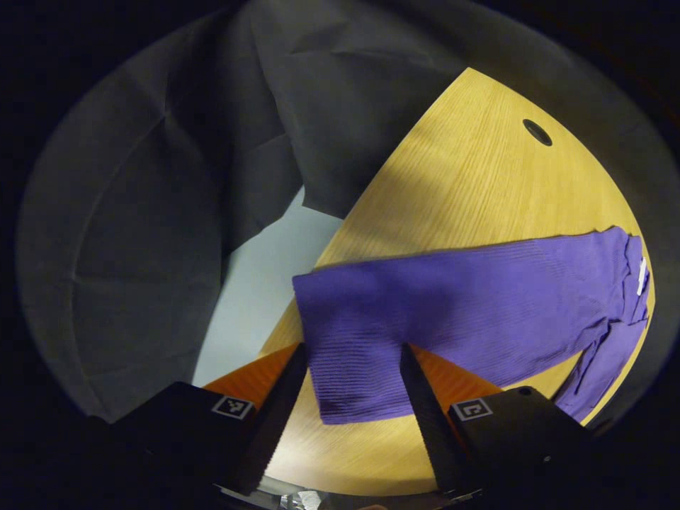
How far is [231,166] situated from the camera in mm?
560

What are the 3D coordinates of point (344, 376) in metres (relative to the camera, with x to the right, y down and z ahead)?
(0.002, 0.090, 0.128)

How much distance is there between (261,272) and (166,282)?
1.413 ft

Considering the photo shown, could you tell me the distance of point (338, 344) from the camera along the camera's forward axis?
5.28 inches

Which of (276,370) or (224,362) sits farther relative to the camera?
(224,362)

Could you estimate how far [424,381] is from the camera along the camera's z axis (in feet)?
0.30

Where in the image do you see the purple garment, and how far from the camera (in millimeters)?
[467, 304], 141 millimeters

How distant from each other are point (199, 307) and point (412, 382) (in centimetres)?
89.4

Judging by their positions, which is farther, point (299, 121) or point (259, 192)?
point (259, 192)

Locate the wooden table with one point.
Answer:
(467, 185)

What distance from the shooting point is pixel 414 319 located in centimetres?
14.0

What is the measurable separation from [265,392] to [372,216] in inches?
5.34

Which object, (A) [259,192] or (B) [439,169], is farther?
(A) [259,192]

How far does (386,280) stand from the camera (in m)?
0.14

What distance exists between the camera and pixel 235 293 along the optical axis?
91.3 cm

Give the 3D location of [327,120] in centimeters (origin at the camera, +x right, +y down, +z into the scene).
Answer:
(-3.3, -34.9, 43.5)

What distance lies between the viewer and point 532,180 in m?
0.16

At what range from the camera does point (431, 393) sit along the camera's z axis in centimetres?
7.8

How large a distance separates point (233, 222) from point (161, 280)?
1.118 feet
